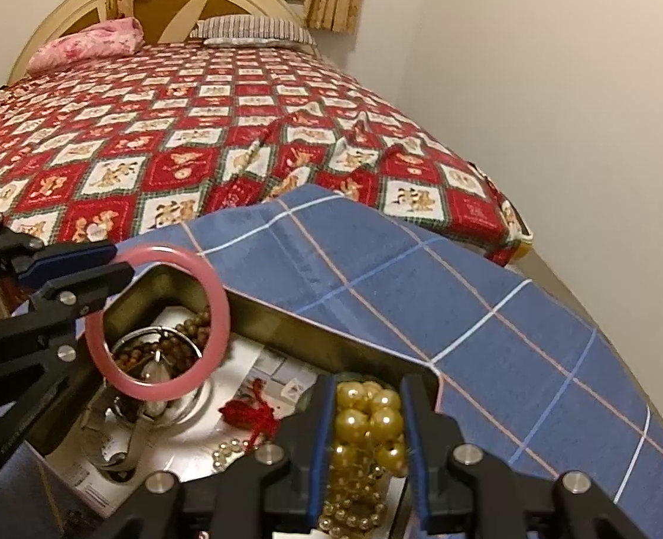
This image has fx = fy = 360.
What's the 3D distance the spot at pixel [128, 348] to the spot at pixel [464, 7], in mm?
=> 2139 mm
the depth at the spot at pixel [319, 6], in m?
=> 1.714 m
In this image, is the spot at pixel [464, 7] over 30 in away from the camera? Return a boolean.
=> True
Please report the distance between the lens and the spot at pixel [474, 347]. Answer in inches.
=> 10.5 in
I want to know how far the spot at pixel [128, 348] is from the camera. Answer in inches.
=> 7.9 in
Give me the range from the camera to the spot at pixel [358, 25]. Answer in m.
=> 1.935 m
